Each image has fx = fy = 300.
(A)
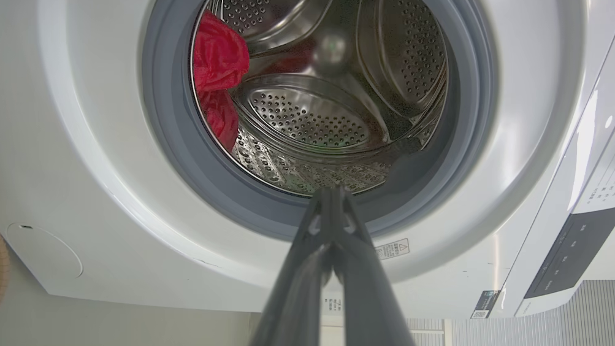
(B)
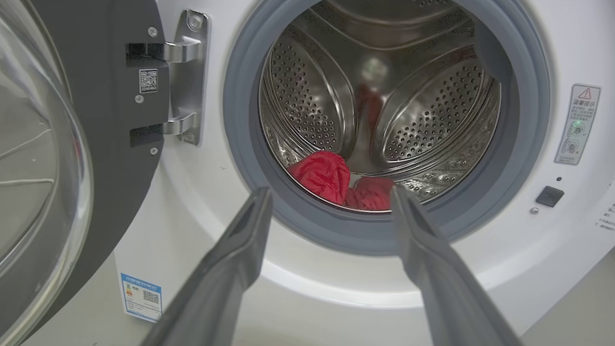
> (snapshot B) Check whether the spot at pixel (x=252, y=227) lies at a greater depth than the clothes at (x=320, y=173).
no
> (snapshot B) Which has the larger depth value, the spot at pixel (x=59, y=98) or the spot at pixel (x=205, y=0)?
As for the spot at pixel (x=59, y=98) and the spot at pixel (x=205, y=0), the farther away is the spot at pixel (x=205, y=0).
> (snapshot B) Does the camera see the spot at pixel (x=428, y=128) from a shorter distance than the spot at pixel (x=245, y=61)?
no
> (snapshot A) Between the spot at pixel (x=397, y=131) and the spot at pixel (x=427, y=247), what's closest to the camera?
Of the spot at pixel (x=427, y=247) and the spot at pixel (x=397, y=131), the one nearer the lens is the spot at pixel (x=427, y=247).
